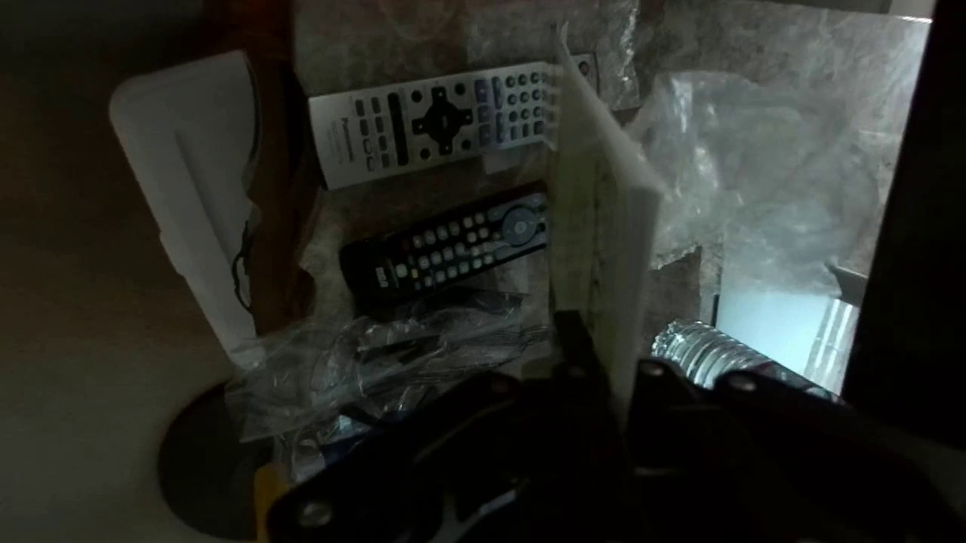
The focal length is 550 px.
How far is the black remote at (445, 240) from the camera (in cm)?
36.1
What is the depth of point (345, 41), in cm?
30.2
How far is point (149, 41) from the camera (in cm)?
69.1
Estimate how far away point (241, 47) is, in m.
0.629
